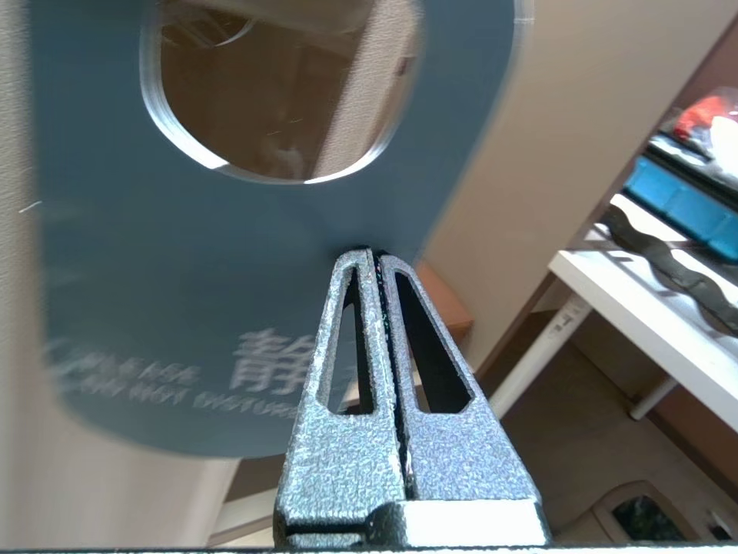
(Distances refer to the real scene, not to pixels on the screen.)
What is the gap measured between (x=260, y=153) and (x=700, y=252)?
1.127m

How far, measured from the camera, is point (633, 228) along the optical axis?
883 millimetres

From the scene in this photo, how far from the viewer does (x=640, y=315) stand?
747mm

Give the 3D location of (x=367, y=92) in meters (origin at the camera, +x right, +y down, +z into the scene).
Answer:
(-0.001, -0.061, 0.166)

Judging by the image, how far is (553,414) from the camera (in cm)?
169.8

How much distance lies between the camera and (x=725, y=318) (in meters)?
0.755

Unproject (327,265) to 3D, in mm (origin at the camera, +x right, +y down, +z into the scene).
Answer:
(-11, -3, 123)

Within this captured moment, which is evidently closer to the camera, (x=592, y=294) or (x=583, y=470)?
(x=592, y=294)

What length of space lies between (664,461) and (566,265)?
4.258 feet

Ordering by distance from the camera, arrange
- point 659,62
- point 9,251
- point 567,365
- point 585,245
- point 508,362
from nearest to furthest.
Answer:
1. point 9,251
2. point 659,62
3. point 585,245
4. point 508,362
5. point 567,365

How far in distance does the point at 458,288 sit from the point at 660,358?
15.26 inches

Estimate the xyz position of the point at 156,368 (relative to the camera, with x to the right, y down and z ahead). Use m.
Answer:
(-0.058, 0.025, 0.130)

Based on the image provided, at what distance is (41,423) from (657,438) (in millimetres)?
2045

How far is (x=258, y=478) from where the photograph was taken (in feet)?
3.346

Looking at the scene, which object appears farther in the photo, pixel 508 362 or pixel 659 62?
pixel 508 362

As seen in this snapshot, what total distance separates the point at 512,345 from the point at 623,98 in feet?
1.606

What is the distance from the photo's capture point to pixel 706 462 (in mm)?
1771

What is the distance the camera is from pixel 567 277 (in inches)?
32.57

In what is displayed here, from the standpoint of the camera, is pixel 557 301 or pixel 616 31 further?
pixel 557 301

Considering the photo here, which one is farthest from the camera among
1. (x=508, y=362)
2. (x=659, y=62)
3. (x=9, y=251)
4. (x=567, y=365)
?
(x=567, y=365)

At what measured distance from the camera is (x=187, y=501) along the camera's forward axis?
1.025 ft

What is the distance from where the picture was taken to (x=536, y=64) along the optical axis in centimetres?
86.3

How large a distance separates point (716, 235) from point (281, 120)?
45.22 inches
